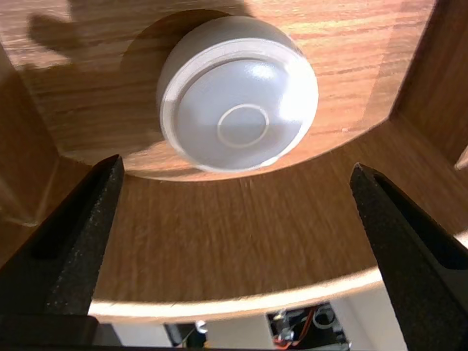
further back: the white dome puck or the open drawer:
open drawer
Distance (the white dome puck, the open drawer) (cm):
11
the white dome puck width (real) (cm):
8
